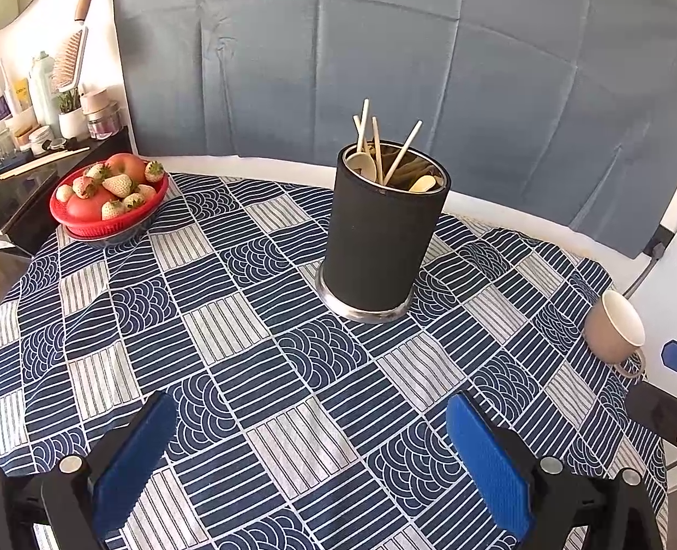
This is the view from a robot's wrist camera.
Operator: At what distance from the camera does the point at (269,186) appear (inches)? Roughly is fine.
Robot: 21 in
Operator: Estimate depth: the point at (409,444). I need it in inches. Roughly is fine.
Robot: 11 in
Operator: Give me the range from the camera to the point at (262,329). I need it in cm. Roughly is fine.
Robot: 34 cm
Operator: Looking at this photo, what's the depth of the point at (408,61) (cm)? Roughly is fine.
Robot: 43 cm
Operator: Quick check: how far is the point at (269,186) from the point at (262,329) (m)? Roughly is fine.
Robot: 0.28 m
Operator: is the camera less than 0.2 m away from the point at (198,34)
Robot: No
